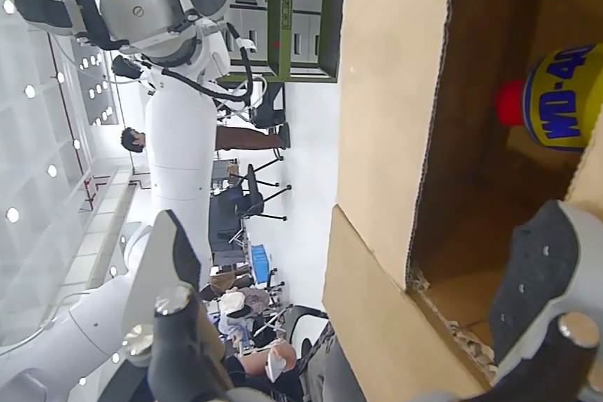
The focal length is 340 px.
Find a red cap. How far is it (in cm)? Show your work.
Pixel: (510, 111)
Edges: (509, 125), (510, 81)
Apparent span = sqrt((510 - 509)**2 + (125 - 81)**2) = 44 px
Actual span ~ 3.2 cm
Depth = focal length * actual span / apparent span = 340 * 3.2 / 44 = 24.7 cm
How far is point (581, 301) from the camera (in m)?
0.071
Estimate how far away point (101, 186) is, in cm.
582.2
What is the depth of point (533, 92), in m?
0.200
